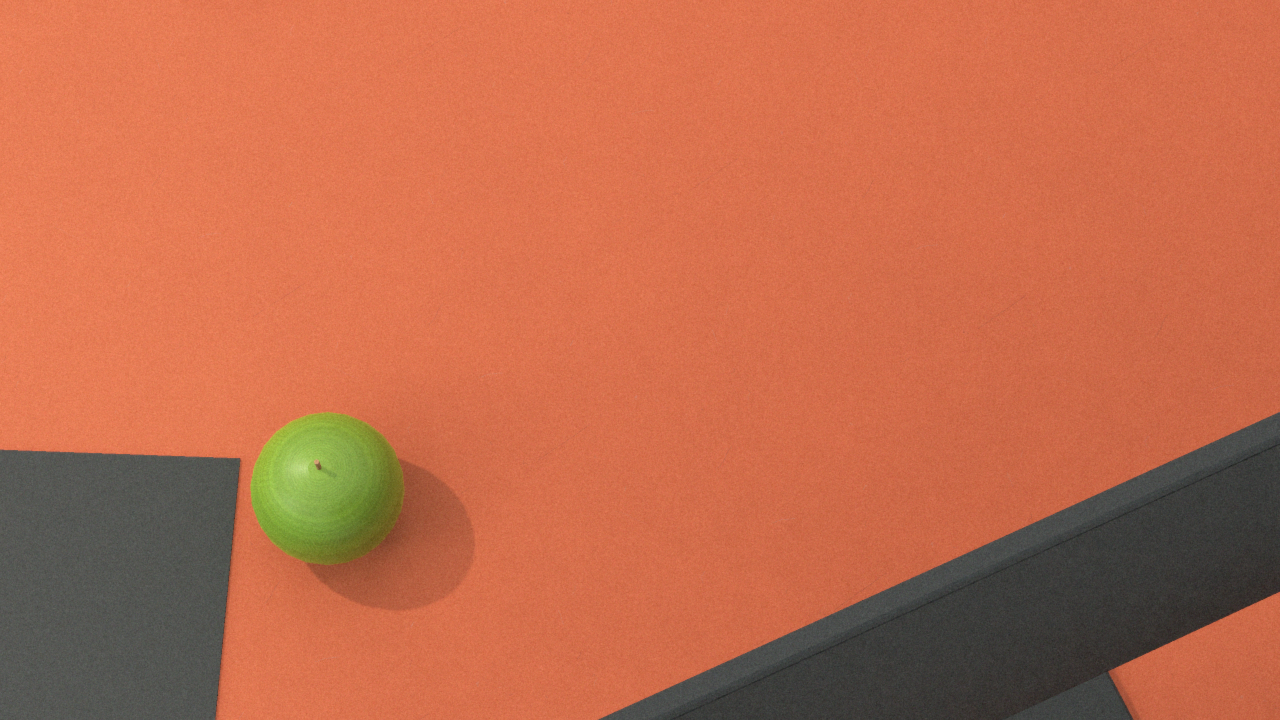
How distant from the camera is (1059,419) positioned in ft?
4.31

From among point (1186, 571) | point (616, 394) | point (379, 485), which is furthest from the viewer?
point (616, 394)

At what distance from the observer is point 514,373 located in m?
1.32

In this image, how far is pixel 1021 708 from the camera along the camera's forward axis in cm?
113.9

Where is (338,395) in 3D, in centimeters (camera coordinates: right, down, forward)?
(-16.0, 1.9, 131.9)

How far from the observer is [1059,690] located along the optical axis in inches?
44.89

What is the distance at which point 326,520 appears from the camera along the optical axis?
4.032 ft

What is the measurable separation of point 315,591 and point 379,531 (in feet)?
0.20

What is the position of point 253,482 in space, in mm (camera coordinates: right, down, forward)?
(-195, 62, 1249)

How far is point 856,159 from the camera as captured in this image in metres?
1.36

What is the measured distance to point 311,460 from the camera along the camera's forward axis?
1232 millimetres

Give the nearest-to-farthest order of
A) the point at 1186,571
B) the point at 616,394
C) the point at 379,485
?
the point at 1186,571 → the point at 379,485 → the point at 616,394

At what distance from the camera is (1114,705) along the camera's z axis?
1.25 metres

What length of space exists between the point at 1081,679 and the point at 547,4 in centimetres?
50.2

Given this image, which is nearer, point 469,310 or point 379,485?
point 379,485

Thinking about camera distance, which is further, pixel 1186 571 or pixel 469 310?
pixel 469 310

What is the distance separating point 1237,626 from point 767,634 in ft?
0.79

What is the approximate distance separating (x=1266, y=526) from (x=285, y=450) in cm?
50.1

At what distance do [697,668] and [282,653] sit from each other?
213 millimetres

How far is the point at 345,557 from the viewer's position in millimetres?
1249

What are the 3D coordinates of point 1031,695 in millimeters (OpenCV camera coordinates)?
(176, 151, 1113)

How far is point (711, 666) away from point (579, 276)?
225 millimetres
